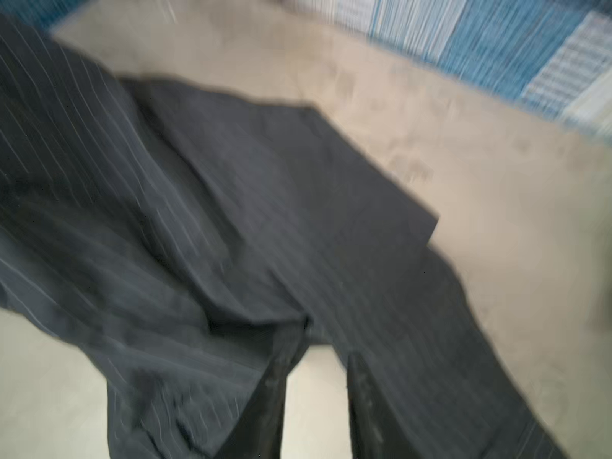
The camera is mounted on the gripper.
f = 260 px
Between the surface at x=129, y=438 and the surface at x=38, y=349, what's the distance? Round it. Just about 13 cm.
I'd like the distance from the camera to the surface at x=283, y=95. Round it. Close to 40 cm.
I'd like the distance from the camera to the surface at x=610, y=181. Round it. It's roughly 35 cm from the lens.
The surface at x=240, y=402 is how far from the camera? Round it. 24 cm or so.
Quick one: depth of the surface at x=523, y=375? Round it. Estimated at 26 cm.
